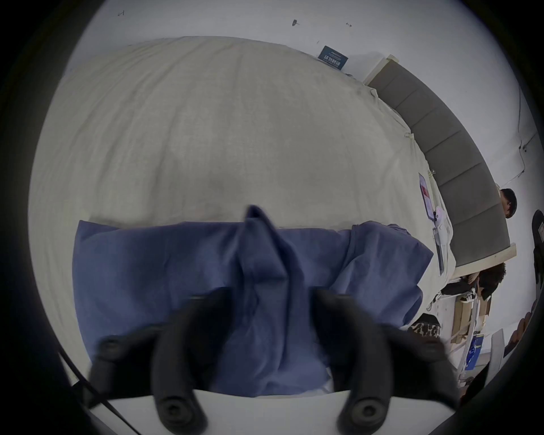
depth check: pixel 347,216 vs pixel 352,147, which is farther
pixel 352,147

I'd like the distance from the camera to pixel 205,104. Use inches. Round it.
around 7 inches

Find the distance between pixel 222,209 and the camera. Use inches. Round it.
around 6 inches

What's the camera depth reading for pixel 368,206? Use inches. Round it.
around 9 inches

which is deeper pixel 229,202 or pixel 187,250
pixel 229,202

